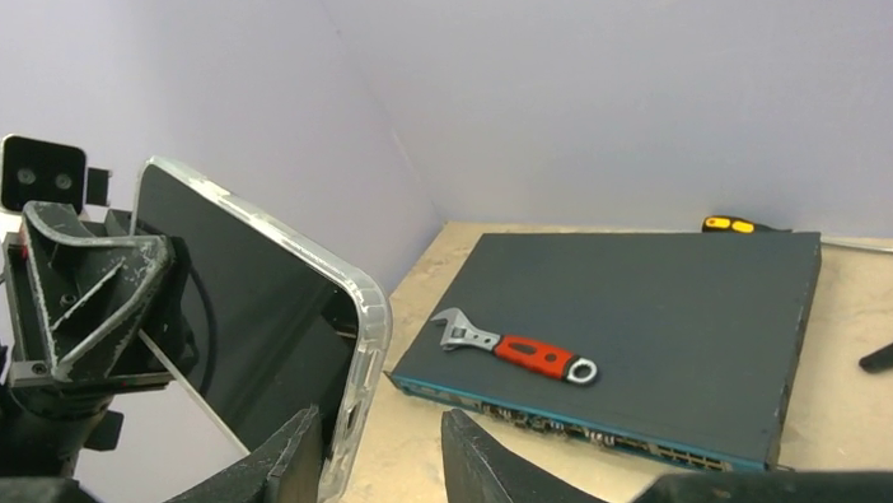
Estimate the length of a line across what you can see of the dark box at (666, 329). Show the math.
Real size ≈ 43.7 cm
Edge pixels: (453, 282), (797, 359)
Size in the image = √((797 - 453)² + (359 - 282)²) = 353 px
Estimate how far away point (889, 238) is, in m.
0.590
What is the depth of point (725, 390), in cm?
51.6
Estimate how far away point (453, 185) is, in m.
0.986
